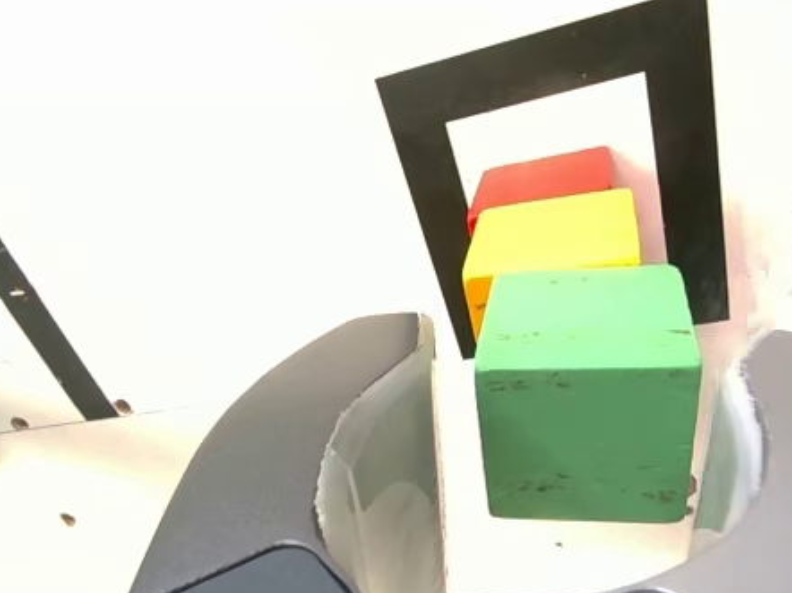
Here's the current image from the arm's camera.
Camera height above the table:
0.225m
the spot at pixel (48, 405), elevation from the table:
0.000m
